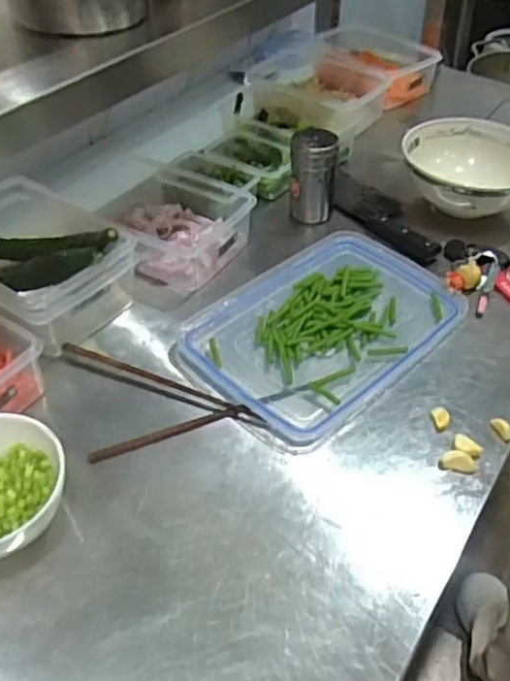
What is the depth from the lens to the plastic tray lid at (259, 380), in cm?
77.9
